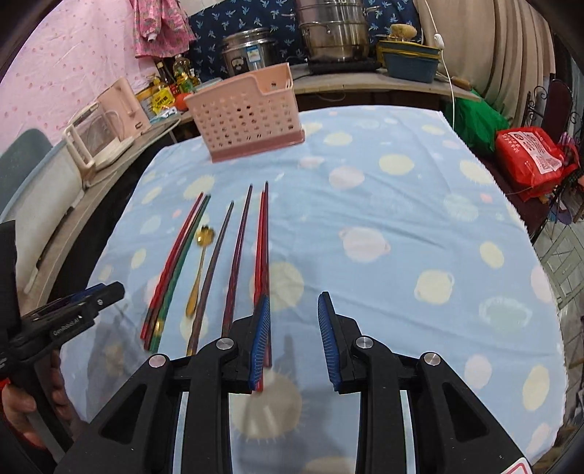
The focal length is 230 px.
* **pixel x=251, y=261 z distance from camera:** 0.23 m
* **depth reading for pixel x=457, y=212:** 0.21 m
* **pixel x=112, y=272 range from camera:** 0.28 m
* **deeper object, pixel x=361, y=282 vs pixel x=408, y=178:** Pixel x=408, y=178
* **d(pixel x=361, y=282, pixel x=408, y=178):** 0.17 m
